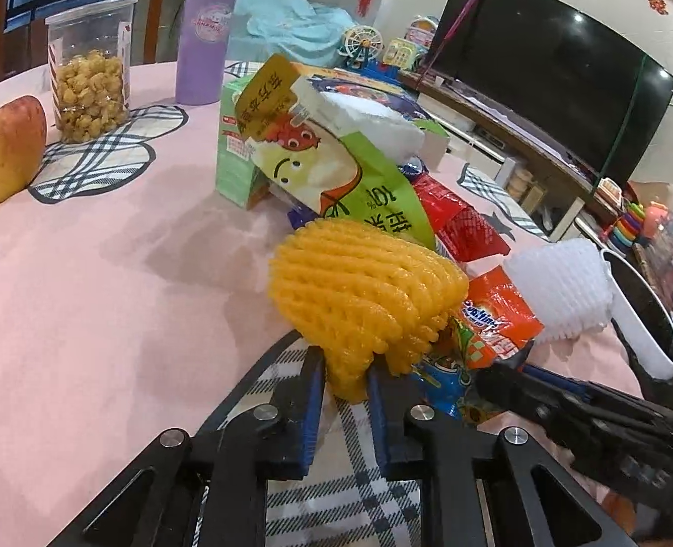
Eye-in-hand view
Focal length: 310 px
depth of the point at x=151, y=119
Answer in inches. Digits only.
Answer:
10.3
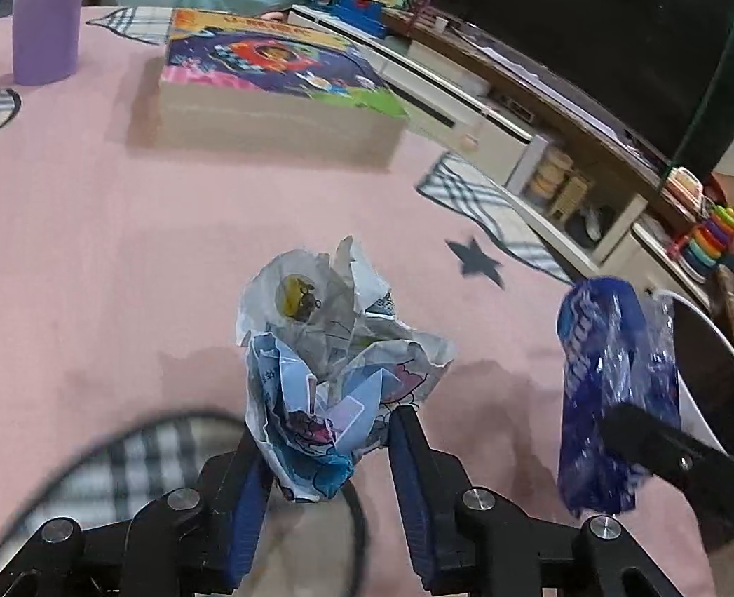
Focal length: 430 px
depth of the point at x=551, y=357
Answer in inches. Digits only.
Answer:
9.4
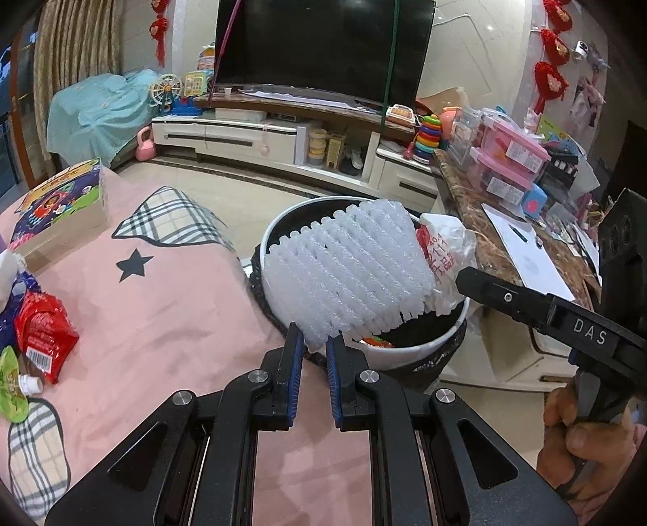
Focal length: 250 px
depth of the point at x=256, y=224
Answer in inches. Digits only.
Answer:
42.1
